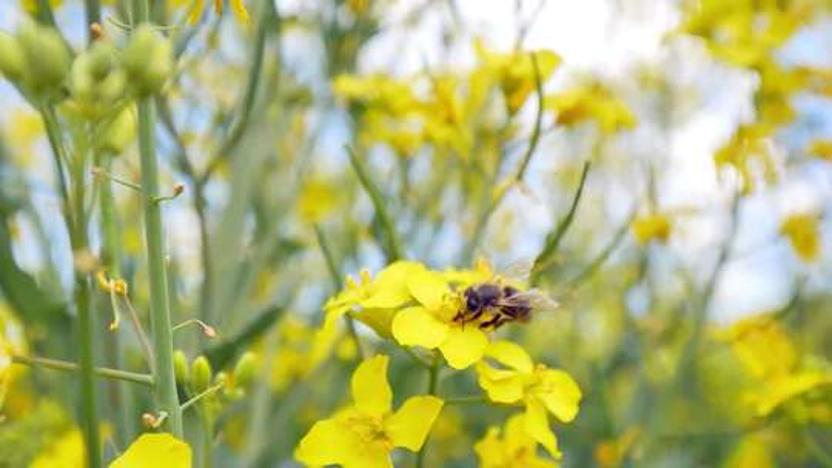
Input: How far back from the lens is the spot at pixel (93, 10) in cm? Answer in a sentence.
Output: Along the camera's viewing axis, the spot at pixel (93, 10) is 24.5 centimeters out.
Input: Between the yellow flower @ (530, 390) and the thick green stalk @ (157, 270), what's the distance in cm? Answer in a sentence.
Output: Measured in 3D, the distance from the yellow flower @ (530, 390) to the thick green stalk @ (157, 270) is 6.7 centimeters.
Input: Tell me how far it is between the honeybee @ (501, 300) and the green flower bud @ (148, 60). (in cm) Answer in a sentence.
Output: The honeybee @ (501, 300) and the green flower bud @ (148, 60) sit about 7.5 centimeters from each other.
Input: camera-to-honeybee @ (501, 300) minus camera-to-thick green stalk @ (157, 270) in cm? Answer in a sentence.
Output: With the thick green stalk @ (157, 270) set to zero depth, the honeybee @ (501, 300) sits at 4.1 centimeters.
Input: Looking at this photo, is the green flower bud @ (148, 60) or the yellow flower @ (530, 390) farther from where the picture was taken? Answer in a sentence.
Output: Of the pair the green flower bud @ (148, 60) and the yellow flower @ (530, 390), the one farther out is the yellow flower.
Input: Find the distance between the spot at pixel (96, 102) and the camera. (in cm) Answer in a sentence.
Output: The spot at pixel (96, 102) is at a depth of 18.6 centimeters.
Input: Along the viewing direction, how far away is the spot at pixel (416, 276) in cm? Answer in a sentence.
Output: In this image, the depth of the spot at pixel (416, 276) is roughly 23.6 centimeters.
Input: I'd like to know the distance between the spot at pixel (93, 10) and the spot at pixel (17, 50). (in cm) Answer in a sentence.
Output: The actual distance between the spot at pixel (93, 10) and the spot at pixel (17, 50) is close to 5.7 centimeters.
